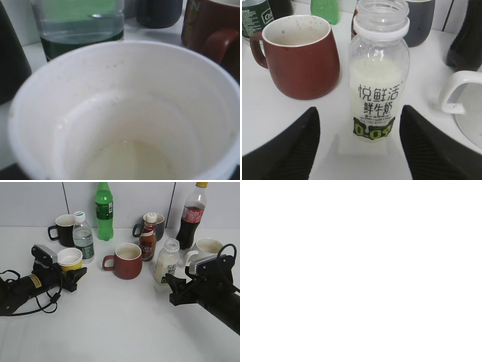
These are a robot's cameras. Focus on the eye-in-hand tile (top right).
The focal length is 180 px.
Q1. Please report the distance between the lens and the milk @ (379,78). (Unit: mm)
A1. 138 mm

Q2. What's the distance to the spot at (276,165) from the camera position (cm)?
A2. 6.6 cm

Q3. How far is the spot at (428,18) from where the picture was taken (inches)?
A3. 12.4 in

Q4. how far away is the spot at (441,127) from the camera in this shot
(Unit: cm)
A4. 21.6 cm

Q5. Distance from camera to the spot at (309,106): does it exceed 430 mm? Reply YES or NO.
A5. NO

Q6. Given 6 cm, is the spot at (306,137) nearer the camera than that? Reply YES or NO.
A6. NO

